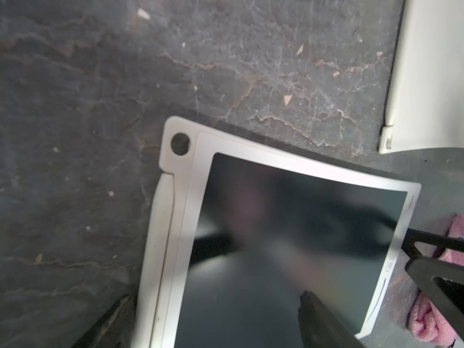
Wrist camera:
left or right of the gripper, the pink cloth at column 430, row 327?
right
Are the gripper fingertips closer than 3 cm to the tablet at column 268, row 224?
no
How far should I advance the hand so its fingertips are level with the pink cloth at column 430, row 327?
11.0 cm
